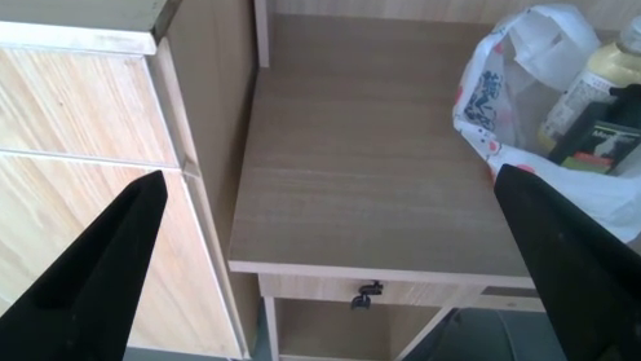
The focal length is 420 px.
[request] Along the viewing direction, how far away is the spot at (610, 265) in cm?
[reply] 9.4 cm
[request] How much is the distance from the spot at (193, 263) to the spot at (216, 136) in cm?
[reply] 19.9 cm
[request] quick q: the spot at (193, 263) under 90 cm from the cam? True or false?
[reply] true
